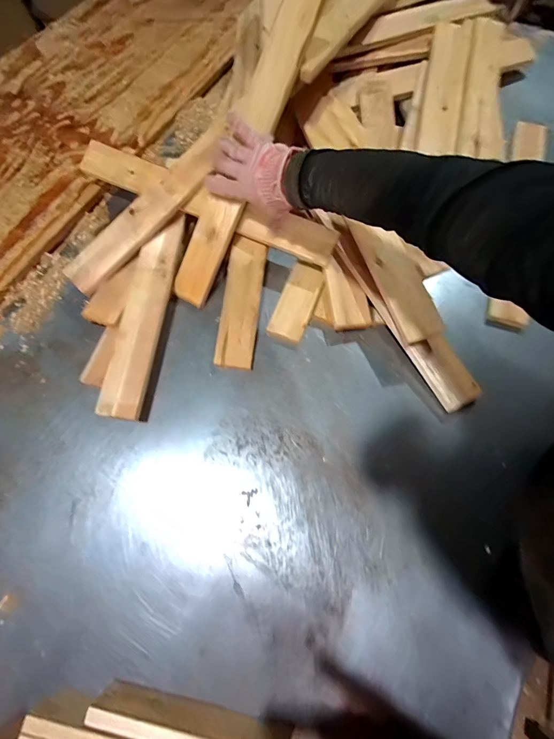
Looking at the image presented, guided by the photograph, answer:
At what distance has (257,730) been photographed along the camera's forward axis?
0.366 m

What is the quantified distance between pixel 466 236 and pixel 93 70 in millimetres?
1013

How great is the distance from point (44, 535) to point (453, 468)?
1.912ft

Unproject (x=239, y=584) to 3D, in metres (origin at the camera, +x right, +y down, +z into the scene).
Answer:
(-0.049, 0.282, 0.438)

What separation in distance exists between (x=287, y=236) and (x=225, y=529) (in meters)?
0.465

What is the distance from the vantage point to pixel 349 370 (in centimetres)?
54.0

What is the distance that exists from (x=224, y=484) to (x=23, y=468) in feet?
0.980

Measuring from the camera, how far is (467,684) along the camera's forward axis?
0.394 m

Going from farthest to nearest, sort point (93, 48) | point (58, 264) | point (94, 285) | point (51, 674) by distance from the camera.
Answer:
1. point (93, 48)
2. point (58, 264)
3. point (94, 285)
4. point (51, 674)

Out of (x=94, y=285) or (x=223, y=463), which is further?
(x=94, y=285)

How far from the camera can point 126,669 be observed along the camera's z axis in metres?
0.409

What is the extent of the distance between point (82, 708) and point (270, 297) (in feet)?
1.899

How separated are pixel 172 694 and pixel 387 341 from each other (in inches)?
21.80

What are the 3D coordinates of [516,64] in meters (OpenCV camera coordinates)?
(0.521, -0.664, 0.727)

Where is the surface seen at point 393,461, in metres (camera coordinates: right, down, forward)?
(0.170, 0.134, 0.489)

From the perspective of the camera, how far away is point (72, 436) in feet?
1.661

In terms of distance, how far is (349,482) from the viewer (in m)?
0.478

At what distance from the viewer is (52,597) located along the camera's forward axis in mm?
433

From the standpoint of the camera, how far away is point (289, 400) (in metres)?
0.523

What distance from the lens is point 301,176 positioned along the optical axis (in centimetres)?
39.4

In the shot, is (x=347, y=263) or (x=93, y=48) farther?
(x=93, y=48)

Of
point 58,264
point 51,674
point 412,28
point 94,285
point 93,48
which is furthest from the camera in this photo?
point 93,48

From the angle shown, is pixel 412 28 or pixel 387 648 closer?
pixel 387 648
